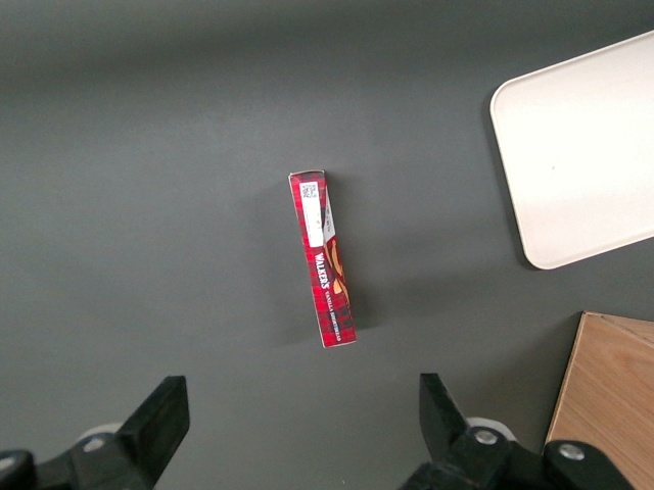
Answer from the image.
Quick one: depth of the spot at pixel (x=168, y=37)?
50.8 cm.
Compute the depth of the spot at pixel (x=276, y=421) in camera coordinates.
61.2 cm.
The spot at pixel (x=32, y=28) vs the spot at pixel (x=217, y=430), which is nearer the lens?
The spot at pixel (x=32, y=28).
